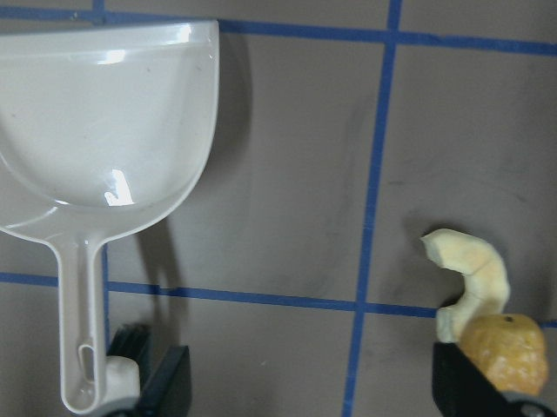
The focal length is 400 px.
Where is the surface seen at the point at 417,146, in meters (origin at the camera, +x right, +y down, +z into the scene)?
(0.116, -0.054, 0.342)

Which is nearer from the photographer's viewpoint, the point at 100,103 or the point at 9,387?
the point at 100,103

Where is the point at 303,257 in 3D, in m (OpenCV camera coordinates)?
(0.021, 0.043, 0.367)

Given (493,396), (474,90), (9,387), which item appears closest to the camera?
(493,396)

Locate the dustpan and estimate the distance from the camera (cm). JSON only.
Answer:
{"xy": [96, 122], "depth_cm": 34.4}

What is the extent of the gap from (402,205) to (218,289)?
0.601 ft

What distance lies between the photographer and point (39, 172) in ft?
1.160

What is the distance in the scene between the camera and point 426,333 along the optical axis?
1.243 ft

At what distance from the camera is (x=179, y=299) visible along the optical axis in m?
0.379

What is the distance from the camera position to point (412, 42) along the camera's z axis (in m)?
0.324

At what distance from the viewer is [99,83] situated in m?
0.336

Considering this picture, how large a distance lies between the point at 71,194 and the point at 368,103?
269 millimetres

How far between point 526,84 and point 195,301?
342mm

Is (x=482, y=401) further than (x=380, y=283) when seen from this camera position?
No

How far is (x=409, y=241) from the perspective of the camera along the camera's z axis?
360mm

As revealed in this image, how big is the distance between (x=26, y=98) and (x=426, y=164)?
34.4cm

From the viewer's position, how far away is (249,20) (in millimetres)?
325

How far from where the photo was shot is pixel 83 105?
0.341 meters
